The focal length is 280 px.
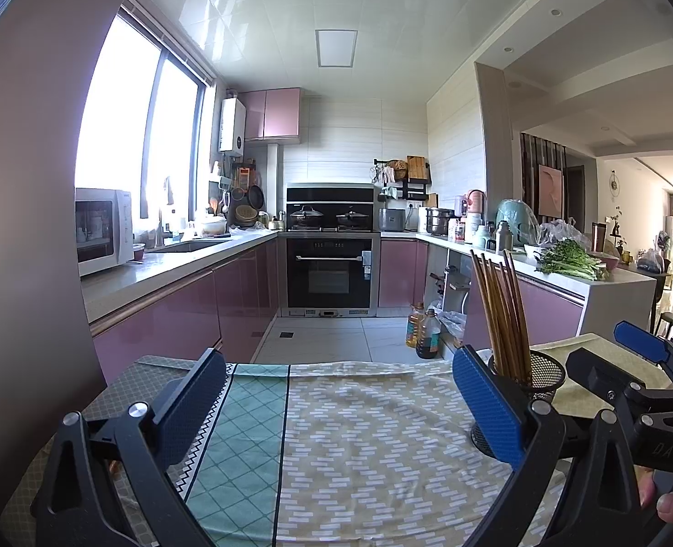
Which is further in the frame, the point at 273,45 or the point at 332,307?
the point at 332,307

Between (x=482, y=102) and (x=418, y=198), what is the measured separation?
1.392 m

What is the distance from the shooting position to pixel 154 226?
50.98 inches

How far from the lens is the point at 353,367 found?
40.4 cm

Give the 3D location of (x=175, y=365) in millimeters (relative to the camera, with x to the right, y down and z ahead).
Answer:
(-257, 148, 379)

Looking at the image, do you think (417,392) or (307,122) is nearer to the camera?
(417,392)

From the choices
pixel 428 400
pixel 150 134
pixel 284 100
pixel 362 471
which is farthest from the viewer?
pixel 284 100

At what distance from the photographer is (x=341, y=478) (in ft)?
0.708

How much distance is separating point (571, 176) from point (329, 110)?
367.4 cm

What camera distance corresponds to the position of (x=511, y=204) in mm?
1548

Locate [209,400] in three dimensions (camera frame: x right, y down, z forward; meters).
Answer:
(-0.046, 0.047, 0.088)

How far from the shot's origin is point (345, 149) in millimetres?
2810

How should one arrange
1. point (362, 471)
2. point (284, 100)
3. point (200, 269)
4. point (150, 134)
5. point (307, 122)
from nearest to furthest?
point (362, 471), point (200, 269), point (150, 134), point (284, 100), point (307, 122)

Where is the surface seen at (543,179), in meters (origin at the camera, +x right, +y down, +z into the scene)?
(2.770, -1.242, 2.851)

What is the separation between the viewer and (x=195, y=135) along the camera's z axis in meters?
2.014

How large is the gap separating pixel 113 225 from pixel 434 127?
9.538 feet

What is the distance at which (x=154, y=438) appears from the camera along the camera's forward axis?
0.185ft

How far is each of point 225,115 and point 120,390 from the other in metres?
2.554

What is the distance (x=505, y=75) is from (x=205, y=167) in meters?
2.844

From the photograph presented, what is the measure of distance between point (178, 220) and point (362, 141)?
2080mm

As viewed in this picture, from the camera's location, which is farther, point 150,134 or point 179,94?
point 179,94

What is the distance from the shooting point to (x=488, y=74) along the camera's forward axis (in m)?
1.522

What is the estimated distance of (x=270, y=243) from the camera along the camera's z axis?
7.504ft
